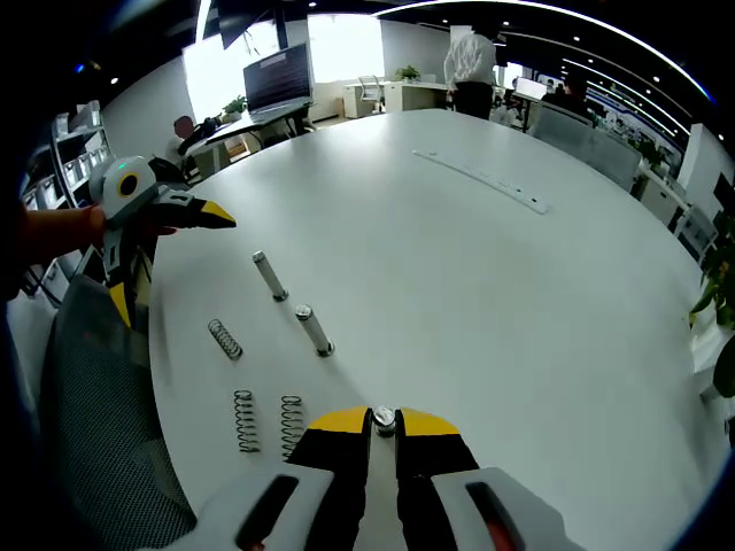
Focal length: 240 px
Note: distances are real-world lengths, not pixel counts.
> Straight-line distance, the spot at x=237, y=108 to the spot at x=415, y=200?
3.08 m
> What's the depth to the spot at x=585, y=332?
0.18 m
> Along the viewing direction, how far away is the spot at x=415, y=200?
0.33 m
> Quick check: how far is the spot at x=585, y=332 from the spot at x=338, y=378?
0.25 m
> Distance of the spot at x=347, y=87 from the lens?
3.10 m
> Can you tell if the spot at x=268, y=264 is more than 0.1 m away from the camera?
Yes
